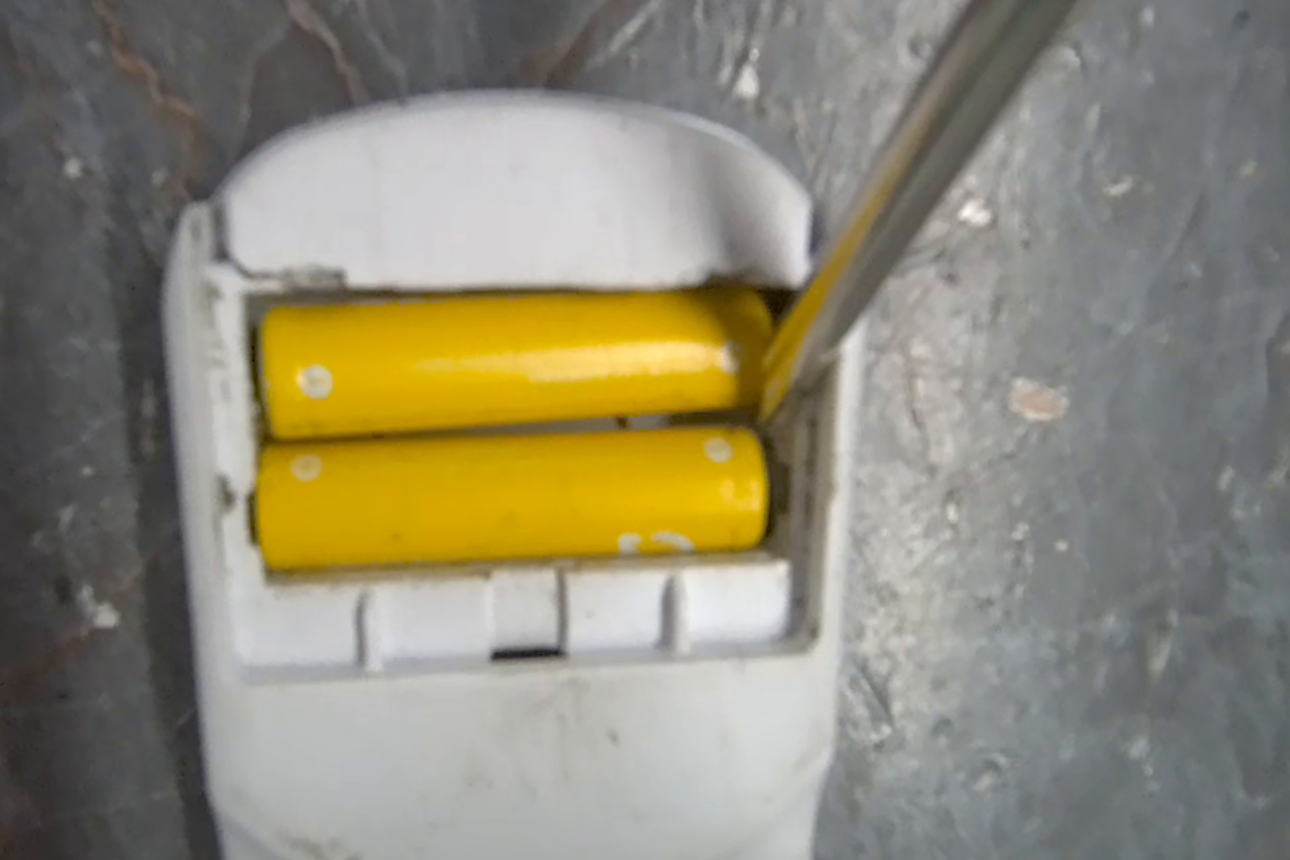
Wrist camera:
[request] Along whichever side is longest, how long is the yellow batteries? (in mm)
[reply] 43
